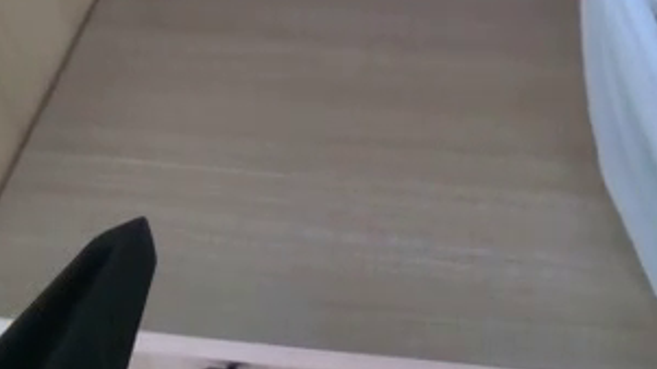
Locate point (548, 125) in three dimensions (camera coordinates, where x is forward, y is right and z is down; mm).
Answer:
(522, 159, -41)

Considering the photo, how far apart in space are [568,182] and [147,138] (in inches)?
11.60

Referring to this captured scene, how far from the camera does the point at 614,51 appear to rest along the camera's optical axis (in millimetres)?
440

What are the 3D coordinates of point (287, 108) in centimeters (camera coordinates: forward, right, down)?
(53.8, -3.0, -5.4)

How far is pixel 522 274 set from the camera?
441 millimetres

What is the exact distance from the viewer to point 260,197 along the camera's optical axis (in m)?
0.48

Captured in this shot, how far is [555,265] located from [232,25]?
1.050 feet

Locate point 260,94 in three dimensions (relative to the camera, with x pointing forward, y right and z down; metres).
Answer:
(0.547, -0.050, -0.064)

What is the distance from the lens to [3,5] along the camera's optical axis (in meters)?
0.50

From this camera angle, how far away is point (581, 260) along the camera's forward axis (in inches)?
17.59

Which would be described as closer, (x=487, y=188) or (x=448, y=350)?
(x=448, y=350)

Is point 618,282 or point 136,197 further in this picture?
point 136,197

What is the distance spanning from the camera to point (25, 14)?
52.5cm

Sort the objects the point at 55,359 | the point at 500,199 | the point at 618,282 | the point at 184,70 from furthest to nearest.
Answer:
1. the point at 184,70
2. the point at 500,199
3. the point at 618,282
4. the point at 55,359

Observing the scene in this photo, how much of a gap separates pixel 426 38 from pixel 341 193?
6.72 inches

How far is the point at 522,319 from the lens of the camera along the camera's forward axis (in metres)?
0.42

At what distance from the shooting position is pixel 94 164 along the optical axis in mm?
507

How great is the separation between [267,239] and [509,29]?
274 mm

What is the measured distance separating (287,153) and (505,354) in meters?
0.20

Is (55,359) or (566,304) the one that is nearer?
(55,359)

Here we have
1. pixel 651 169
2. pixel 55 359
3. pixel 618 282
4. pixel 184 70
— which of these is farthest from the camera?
pixel 184 70

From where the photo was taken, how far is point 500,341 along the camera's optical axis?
411mm

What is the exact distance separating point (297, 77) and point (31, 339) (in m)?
0.47
